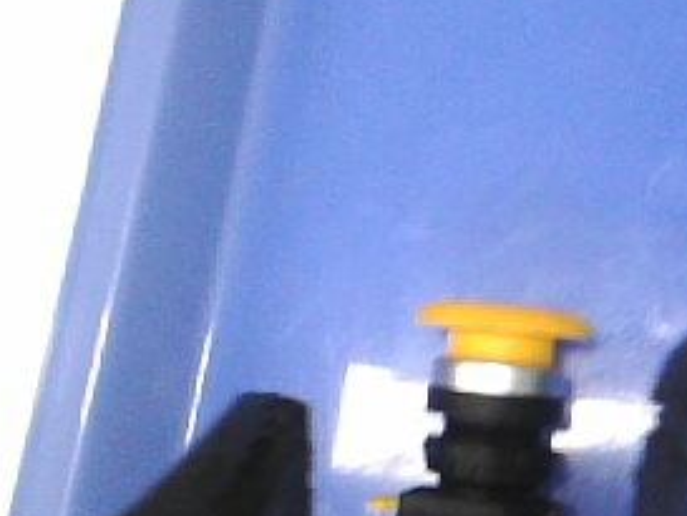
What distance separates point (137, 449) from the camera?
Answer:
About 286 millimetres
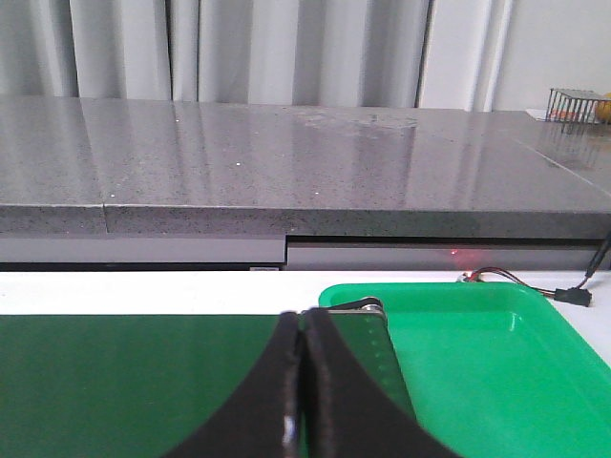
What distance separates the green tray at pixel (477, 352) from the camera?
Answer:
About 494 millimetres
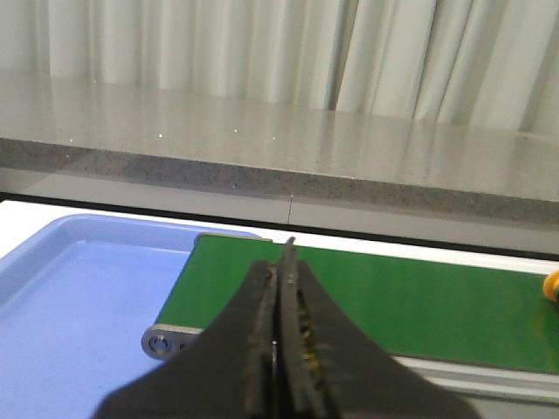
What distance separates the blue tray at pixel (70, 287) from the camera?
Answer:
About 442 millimetres
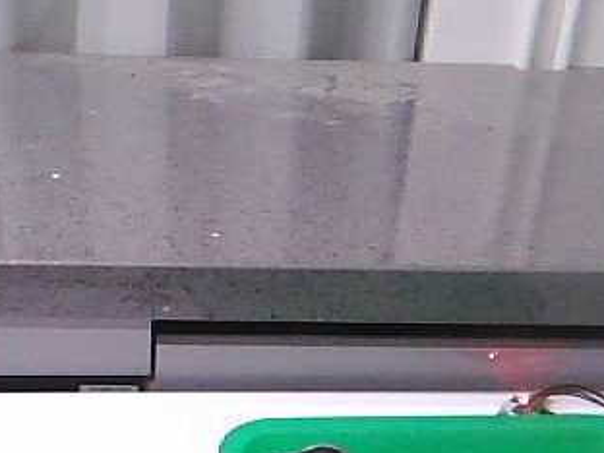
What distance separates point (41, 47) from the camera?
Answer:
About 1138 millimetres
